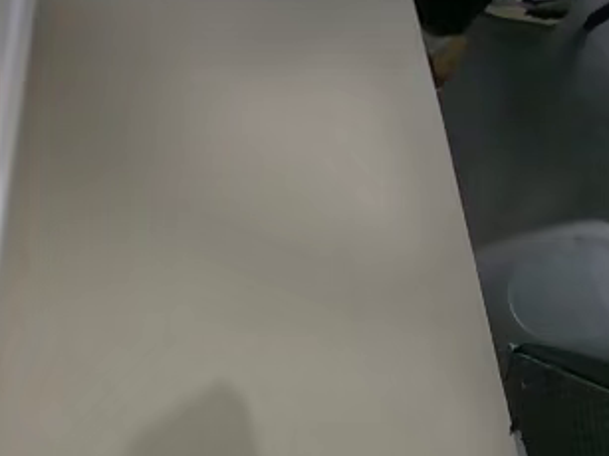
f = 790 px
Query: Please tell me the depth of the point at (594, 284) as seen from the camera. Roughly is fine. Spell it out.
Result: Forty centimetres.
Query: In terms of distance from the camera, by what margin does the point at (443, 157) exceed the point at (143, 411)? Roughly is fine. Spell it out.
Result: Eight centimetres.
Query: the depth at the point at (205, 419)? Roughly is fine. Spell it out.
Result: Fifteen centimetres.
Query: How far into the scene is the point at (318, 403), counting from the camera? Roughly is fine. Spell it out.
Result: Sixteen centimetres.
